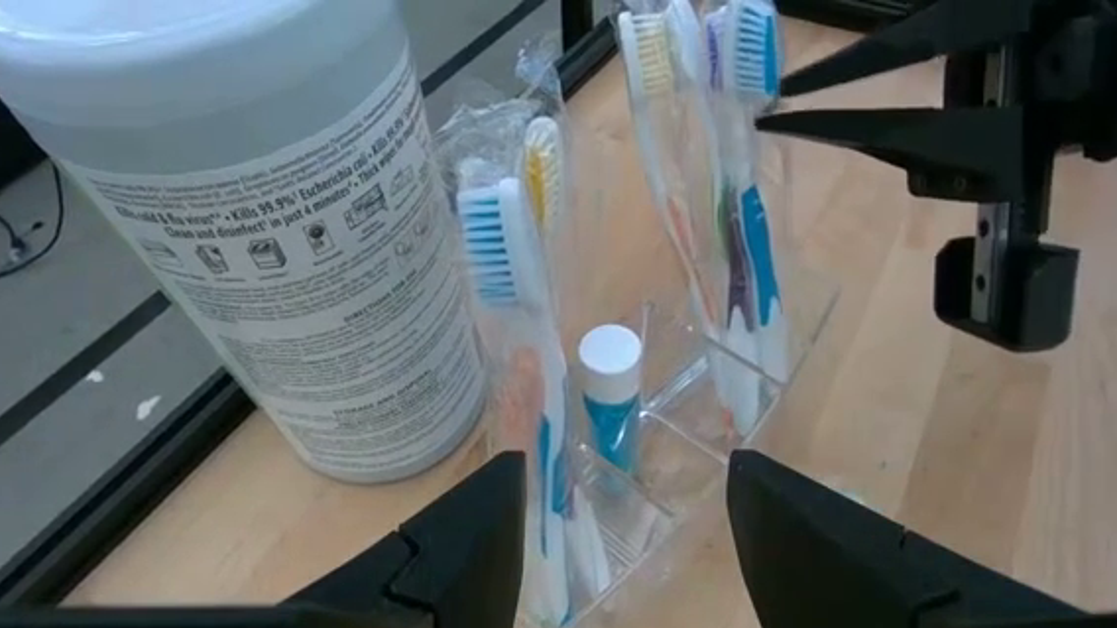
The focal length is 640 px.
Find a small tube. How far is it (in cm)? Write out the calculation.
Location: (610, 351)
Endpoints: (585, 398), (640, 398)
Size in pixels = 640 − 585 = 55 px
Physical size ≈ 2.0 cm
Distance = focal length × physical size ÷ size in pixels = 640 × 2.0 ÷ 55 = 23.3 cm
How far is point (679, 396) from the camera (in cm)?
32.1
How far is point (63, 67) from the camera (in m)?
0.136
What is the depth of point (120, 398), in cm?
134.8
